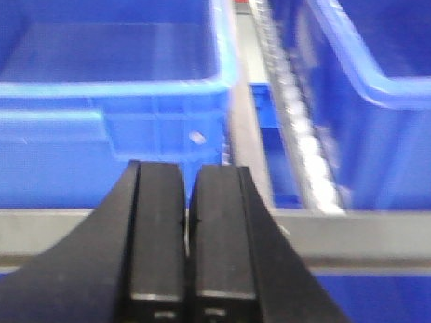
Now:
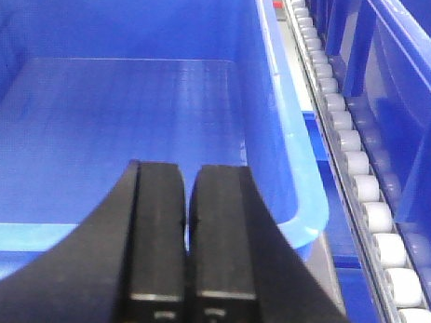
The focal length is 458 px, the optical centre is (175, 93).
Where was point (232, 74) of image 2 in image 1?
[196, 33]
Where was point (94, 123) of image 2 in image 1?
[86, 69]
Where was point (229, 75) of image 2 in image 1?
[194, 34]
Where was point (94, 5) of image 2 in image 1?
out of view
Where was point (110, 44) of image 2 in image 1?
[97, 11]
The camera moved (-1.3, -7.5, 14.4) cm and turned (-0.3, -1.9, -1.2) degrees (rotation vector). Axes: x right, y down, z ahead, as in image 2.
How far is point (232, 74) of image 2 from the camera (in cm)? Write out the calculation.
In image 1: (196, 33)
Lens distortion: small
Corrected for the turn = (196, 33) rotated by (0.3, 1.9, 1.2) degrees = (213, 31)
Disparity in y = 31 - 74 = -43 px
Pixels from centre = 31 - 93 = -62 px
Depth = (focal length * move down - pixels from centre * move ahead) / disparity = (458 * (-7.5) - (-62) * 14.4) / (-43) = (-3435 - (-892.8)) / (-43) = -2542.2 / (-43) = 59.1 cm
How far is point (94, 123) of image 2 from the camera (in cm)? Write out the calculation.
In image 1: (86, 69)
Lens distortion: small
Corrected for the turn = (86, 69) rotated by (0.3, 1.9, 1.2) degrees = (102, 65)
Disparity in y = 65 - 123 = -58 px
Pixels from centre = 65 - 93 = -28 px
Depth = (focal length * move down - pixels from centre * move ahead) / disparity = (458 * (-7.5) - (-28) * 14.4) / (-58) = (-3435 - (-403.2)) / (-58) = -3031.8 / (-58) = 52.3 cm
